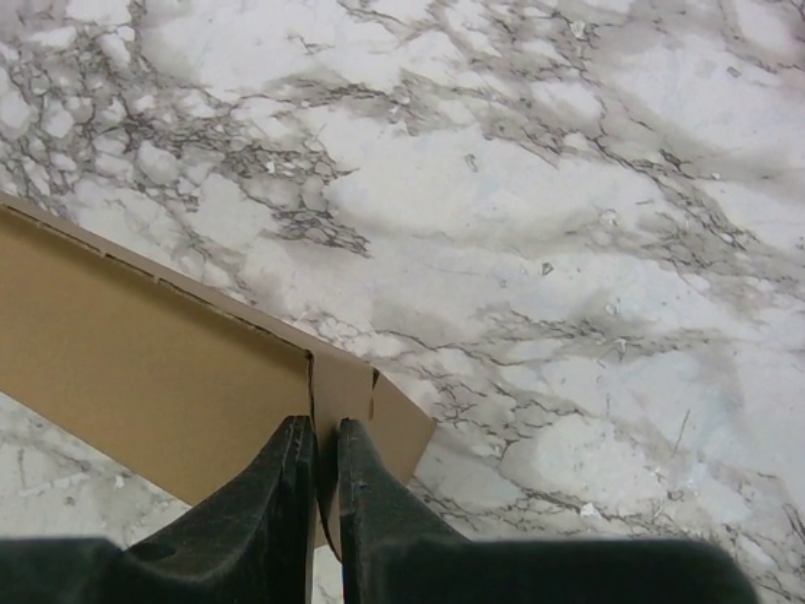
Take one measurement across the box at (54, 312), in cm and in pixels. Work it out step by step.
True size ≈ 6.0 cm
Endpoints: (14, 398), (91, 234)
Apparent size = √((91 - 14)² + (398 - 234)²) = 181 px
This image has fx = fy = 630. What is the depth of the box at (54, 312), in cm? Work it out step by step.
Distance from the camera = focal length × true size / apparent size = 630 × 6.0 / 181 = 20.9 cm
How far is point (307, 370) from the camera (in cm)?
16.2
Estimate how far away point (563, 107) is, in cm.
36.9
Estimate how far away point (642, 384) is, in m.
0.334
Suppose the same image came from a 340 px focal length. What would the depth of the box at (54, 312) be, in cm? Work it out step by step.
Distance from the camera = focal length × true size / apparent size = 340 × 6.0 / 181 = 11.3 cm
